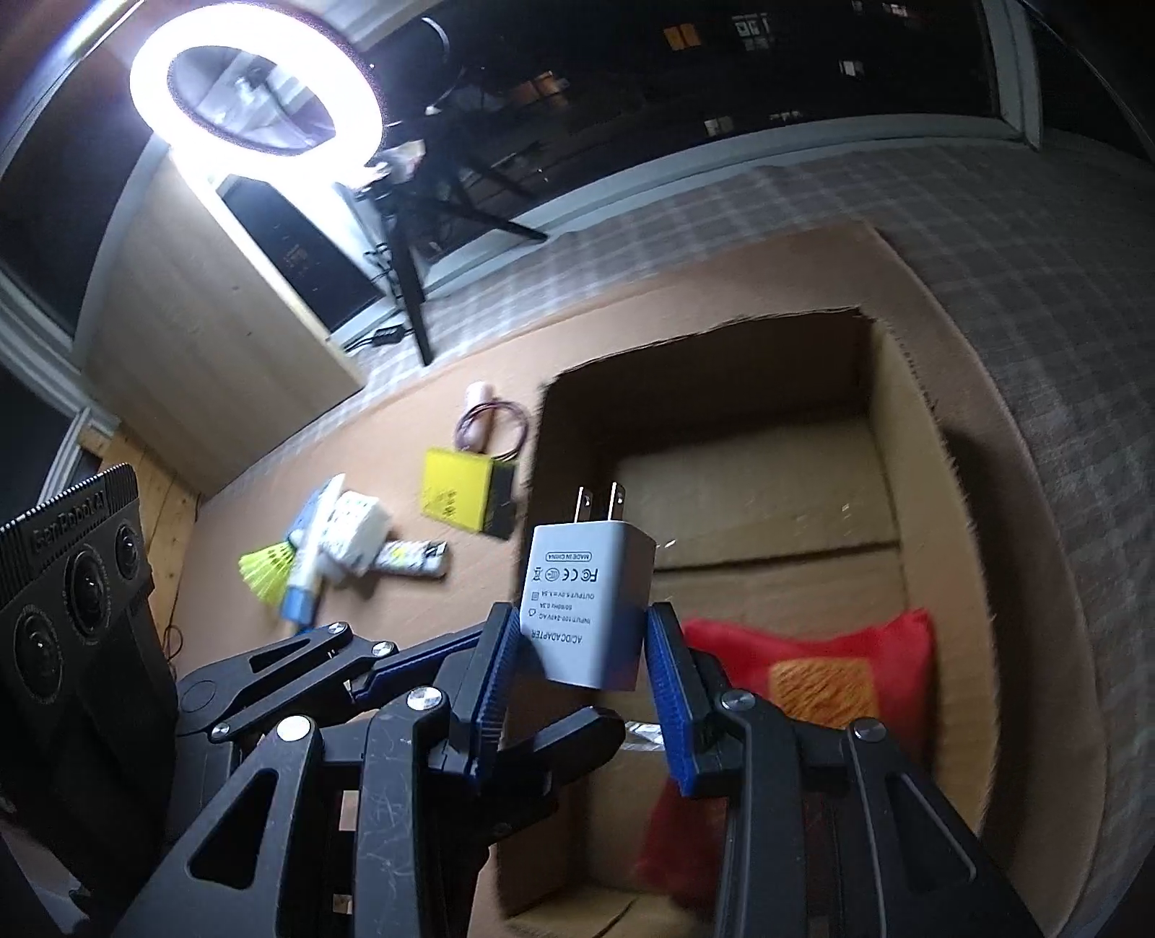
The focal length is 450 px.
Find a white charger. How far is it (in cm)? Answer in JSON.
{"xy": [587, 603], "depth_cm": 11.6}
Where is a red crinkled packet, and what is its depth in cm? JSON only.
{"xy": [831, 672], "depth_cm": 12.1}
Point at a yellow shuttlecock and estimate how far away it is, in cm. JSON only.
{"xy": [266, 574], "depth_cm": 34.7}
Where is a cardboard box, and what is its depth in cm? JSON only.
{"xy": [888, 462], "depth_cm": 17.4}
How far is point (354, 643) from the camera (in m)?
0.131
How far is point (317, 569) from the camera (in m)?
0.337
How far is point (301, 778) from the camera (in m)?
0.053
